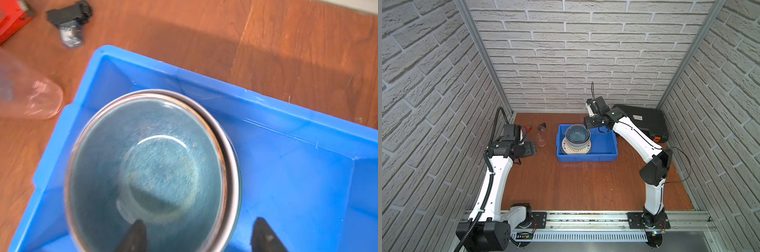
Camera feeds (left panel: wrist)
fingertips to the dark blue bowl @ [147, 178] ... 6.2 inches.
